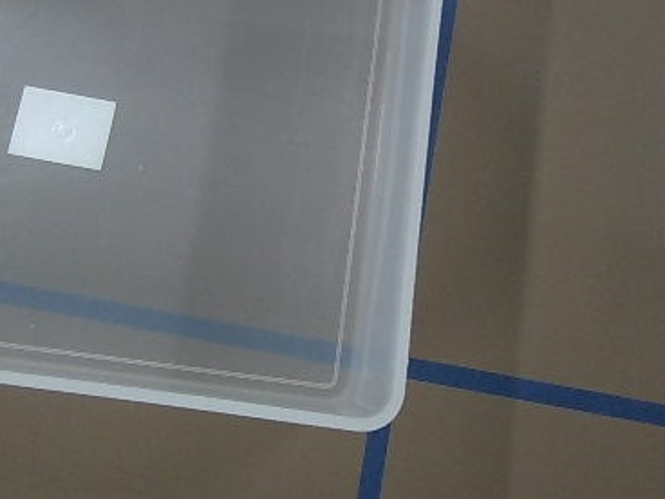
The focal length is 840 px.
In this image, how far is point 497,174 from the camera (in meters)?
0.41

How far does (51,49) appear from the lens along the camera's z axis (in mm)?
401

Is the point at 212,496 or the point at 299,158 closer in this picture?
the point at 212,496

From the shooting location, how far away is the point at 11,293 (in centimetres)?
38.2

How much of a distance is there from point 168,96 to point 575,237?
0.21 m

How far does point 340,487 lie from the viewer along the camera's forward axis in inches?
14.84

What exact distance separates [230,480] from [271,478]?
0.061 ft

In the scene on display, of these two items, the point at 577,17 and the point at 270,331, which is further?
the point at 577,17

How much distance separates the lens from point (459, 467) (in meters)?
0.38

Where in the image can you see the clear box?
(414, 163)

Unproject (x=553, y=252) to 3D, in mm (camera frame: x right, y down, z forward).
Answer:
(106, 1, 404)

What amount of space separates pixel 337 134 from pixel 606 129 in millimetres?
133

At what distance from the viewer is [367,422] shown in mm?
290

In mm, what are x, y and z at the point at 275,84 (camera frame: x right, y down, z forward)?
(-28, -81, 410)

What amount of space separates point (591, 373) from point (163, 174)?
22.2 centimetres

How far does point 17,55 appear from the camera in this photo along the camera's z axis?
40.0 centimetres

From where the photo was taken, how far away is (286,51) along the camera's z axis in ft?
1.35
